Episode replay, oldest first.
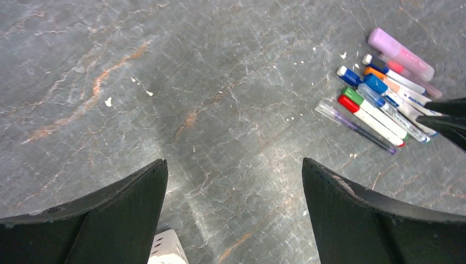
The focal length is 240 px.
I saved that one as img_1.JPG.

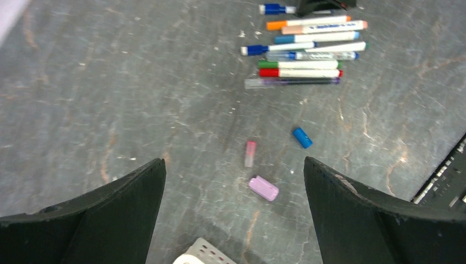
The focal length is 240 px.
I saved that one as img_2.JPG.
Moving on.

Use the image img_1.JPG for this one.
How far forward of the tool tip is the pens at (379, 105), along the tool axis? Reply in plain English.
Only counting the approach direction, the pens at (379, 105) are forward of the fingertip plane by 15.3cm.
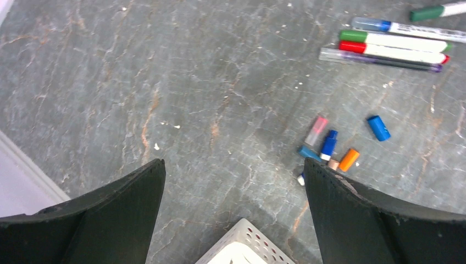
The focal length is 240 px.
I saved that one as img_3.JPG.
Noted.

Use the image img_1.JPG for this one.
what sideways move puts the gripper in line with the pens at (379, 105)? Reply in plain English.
To line the gripper up with the pens at (379, 105), it needs to move 19.8cm right.
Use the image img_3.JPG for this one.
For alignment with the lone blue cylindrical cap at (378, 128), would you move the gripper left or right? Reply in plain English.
The lateral correction needed for the lone blue cylindrical cap at (378, 128) is to the right.
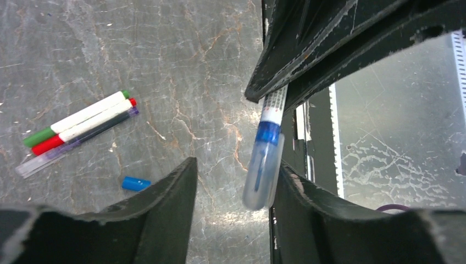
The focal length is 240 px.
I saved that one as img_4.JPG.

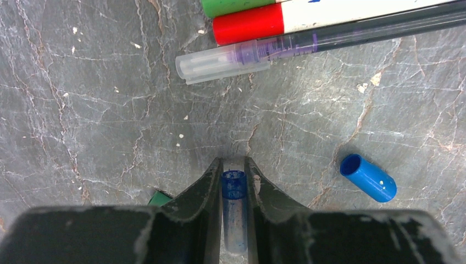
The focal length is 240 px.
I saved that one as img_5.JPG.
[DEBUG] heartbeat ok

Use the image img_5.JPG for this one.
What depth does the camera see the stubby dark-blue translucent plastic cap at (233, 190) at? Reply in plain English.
The camera's distance to the stubby dark-blue translucent plastic cap at (233, 190) comes out to 11.8cm.
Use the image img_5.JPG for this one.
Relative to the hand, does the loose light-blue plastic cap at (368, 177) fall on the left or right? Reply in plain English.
To grasp the loose light-blue plastic cap at (368, 177), the jaws have to slide right.
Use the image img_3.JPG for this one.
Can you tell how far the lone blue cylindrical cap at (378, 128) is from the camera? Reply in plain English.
From where the picture was taken, the lone blue cylindrical cap at (378, 128) is about 29.3cm away.
